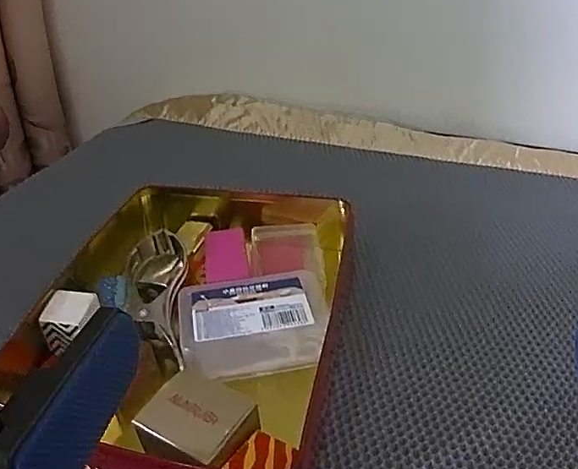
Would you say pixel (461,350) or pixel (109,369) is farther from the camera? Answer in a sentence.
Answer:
Between pixel (461,350) and pixel (109,369), the greater distance from the camera belongs to pixel (461,350).
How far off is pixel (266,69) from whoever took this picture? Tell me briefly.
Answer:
Pixel (266,69) sits 0.660 m from the camera.
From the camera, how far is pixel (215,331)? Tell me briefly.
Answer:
The camera's distance to pixel (215,331) comes out to 0.285 m.
